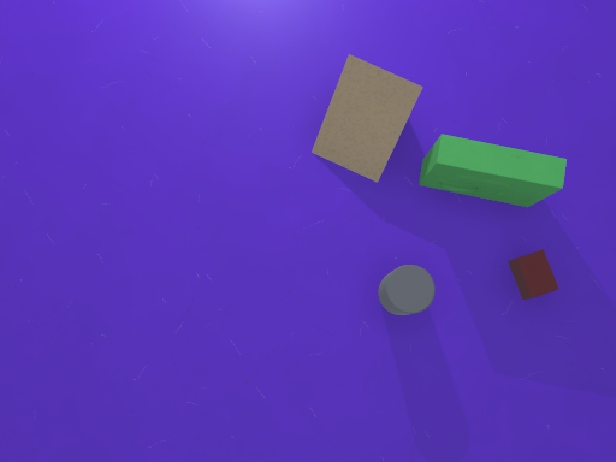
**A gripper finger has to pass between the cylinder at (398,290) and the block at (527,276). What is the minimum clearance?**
10cm

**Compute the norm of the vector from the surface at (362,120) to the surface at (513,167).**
16cm

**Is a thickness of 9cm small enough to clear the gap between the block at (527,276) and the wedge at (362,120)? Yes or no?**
yes

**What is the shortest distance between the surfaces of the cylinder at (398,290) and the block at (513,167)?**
10cm

